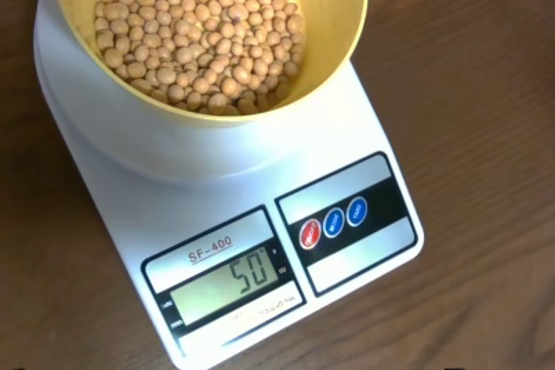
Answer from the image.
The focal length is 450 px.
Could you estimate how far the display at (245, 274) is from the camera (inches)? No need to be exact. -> It's about 9 in away.
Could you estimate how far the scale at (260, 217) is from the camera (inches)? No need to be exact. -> It's about 9 in away.
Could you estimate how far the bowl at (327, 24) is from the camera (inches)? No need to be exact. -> It's about 8 in away.
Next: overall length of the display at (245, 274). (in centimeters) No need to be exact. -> I'd guess 5 cm.
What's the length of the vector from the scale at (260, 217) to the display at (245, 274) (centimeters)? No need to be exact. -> Just about 3 cm.
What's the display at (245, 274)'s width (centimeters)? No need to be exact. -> That'd be about 2 cm.
